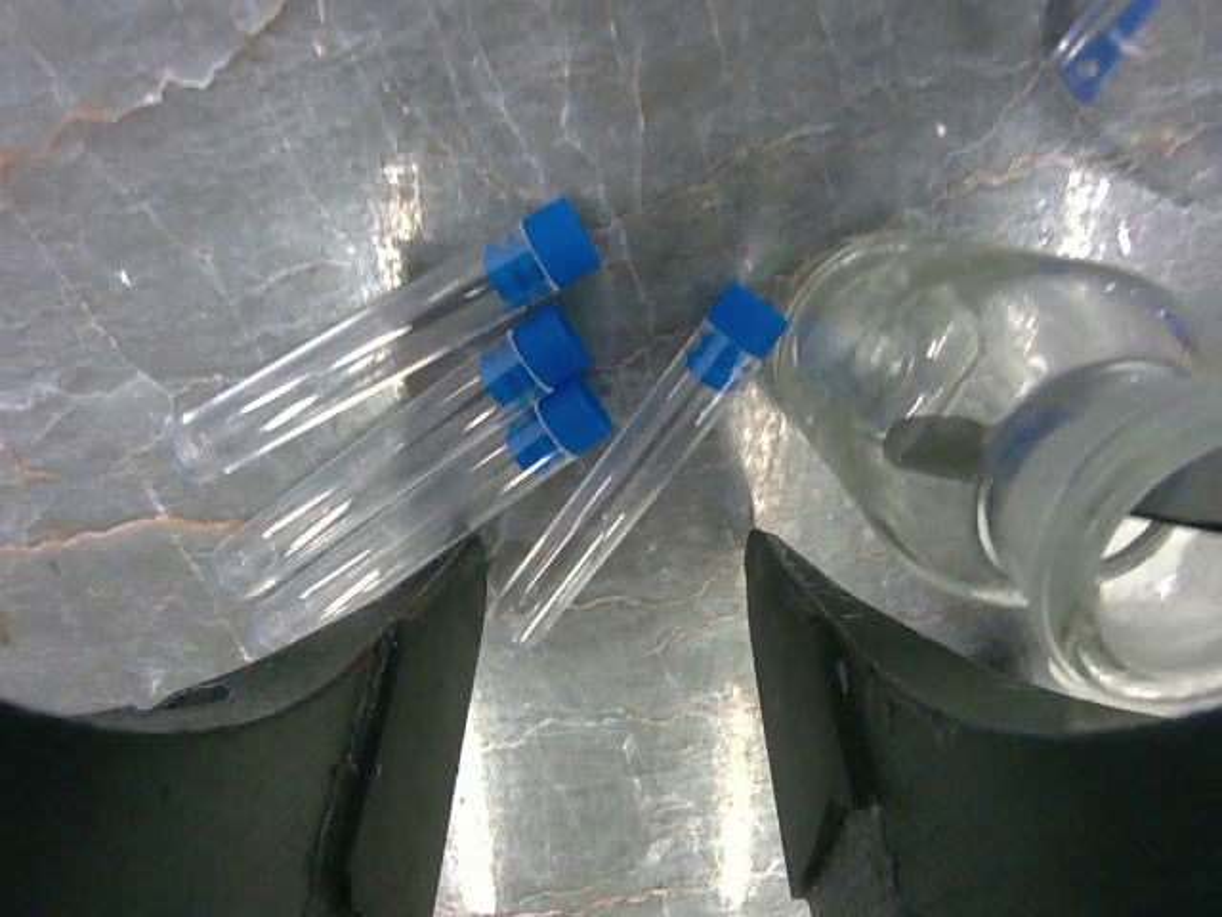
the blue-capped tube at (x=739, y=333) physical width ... 14 millimetres
